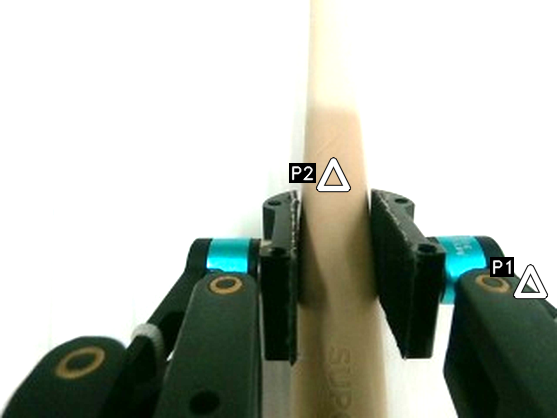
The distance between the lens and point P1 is 10.6 centimeters.
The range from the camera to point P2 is 9.4 centimeters.
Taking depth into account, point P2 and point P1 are 6.8 centimeters apart.
